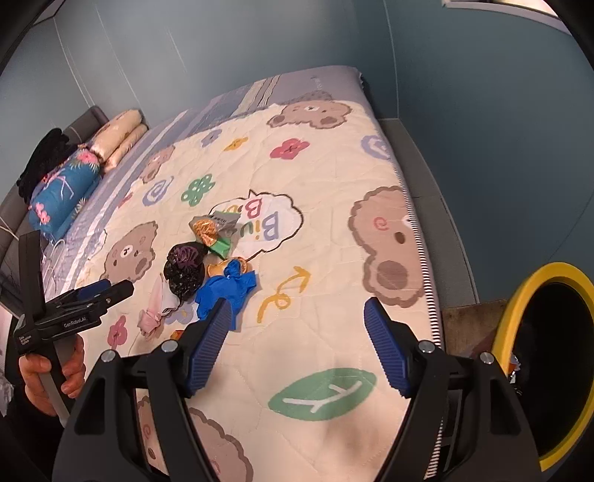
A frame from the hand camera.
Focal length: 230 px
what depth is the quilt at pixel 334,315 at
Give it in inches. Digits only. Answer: 9.2
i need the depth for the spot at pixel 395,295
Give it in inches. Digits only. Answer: 9.0
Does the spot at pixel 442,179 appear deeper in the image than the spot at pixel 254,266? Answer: yes
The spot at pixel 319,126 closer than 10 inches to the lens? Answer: no
